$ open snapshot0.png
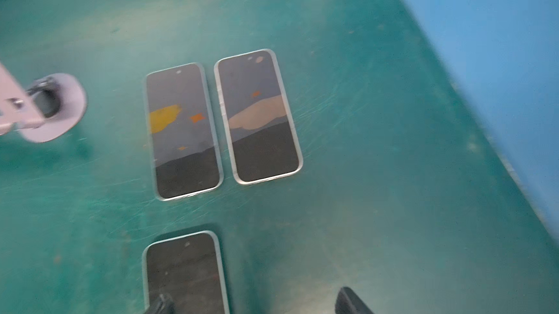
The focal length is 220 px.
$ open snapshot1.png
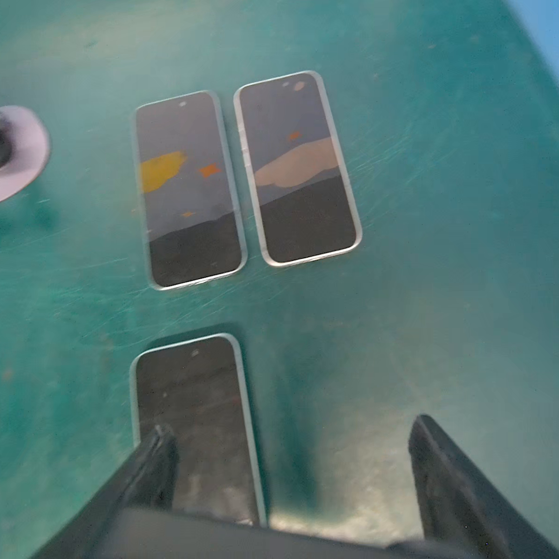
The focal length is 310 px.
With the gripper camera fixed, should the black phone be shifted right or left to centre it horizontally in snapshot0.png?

right

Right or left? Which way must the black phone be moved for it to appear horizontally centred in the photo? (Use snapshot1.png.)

right

